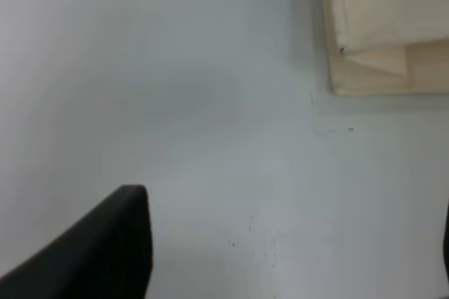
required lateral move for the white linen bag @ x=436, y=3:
right
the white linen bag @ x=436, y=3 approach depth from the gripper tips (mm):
250
